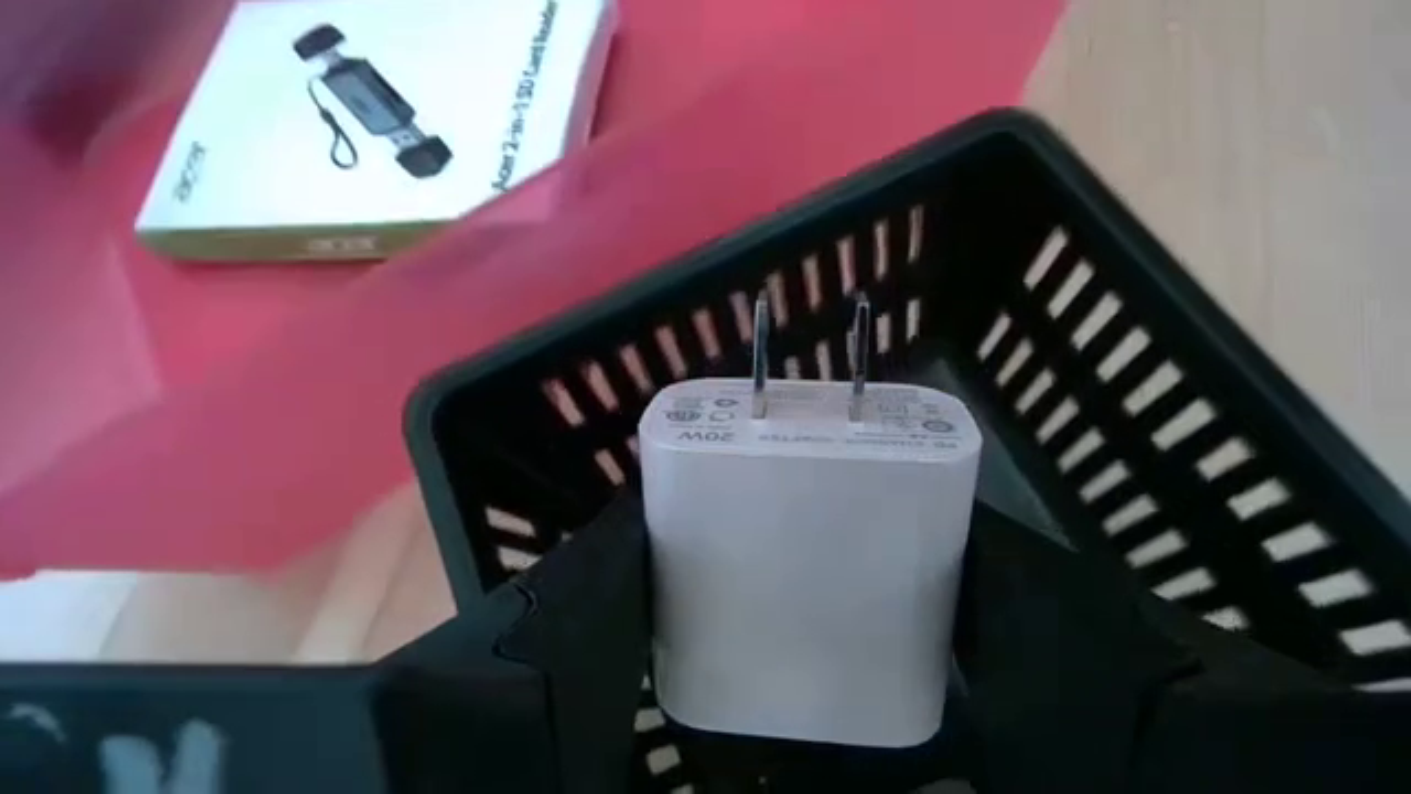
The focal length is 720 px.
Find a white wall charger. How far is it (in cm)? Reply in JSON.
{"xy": [805, 541], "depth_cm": 8.8}
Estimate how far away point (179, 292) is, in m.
0.19
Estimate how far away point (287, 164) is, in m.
0.19
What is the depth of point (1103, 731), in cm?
6.7
